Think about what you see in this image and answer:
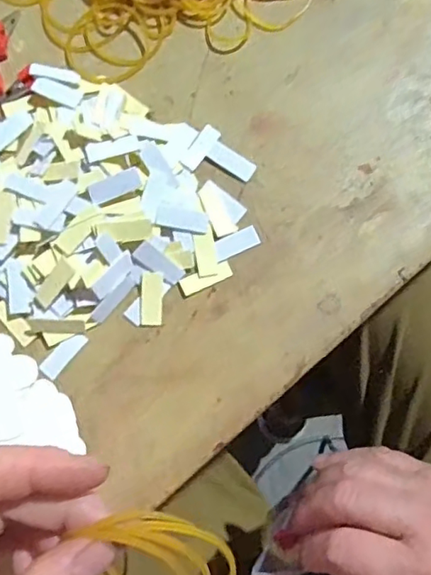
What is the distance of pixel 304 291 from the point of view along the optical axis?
11.83 inches

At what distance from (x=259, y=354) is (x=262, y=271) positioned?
0.147 feet

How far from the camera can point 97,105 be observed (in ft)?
1.04

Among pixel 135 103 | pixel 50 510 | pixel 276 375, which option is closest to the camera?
pixel 50 510

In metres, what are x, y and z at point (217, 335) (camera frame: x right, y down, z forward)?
(0.001, 0.025, 0.298)

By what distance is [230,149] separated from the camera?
315 millimetres

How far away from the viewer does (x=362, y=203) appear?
30.7 cm

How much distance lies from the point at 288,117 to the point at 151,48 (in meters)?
0.09

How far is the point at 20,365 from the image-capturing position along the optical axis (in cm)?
29.9

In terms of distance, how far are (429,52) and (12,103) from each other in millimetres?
243

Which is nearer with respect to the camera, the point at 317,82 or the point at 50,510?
the point at 50,510

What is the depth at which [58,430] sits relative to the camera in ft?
0.96

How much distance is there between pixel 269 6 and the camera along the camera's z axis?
1.080ft

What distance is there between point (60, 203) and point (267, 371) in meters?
0.14

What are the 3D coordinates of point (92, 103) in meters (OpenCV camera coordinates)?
(-0.069, -0.104, 0.319)

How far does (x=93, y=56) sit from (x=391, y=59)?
17.3 cm

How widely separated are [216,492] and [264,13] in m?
0.34

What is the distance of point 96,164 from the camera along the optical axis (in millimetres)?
300

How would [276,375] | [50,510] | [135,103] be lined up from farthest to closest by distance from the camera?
1. [135,103]
2. [276,375]
3. [50,510]

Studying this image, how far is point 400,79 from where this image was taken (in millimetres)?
318

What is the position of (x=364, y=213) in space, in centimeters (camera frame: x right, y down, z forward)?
(8.2, -4.1, 30.6)

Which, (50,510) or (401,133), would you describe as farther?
(401,133)
